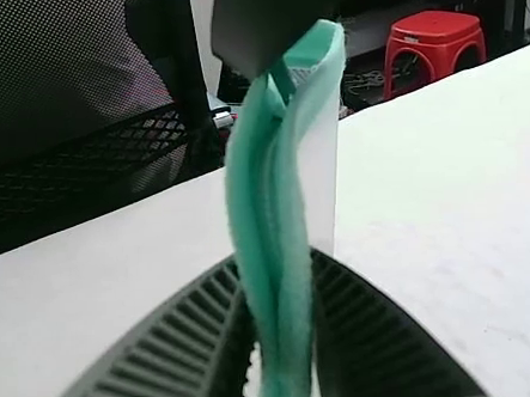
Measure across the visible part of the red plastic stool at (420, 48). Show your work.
Physical span ≈ 35.8 cm
Edges: (386, 62), (480, 26)
Apparent span = √((480 − 386)² + (62 − 26)²) = 101 px
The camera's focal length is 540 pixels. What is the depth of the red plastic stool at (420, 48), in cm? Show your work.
Depth = focal length × physical span ÷ apparent span = 540 × 35.8 ÷ 101 = 191.4 cm
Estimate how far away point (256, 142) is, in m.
0.124
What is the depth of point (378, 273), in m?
0.375
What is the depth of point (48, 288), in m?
0.412
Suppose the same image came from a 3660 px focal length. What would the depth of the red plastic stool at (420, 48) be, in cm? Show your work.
Depth = focal length × physical span ÷ apparent span = 3660 × 35.8 ÷ 101 = 1297.3 cm
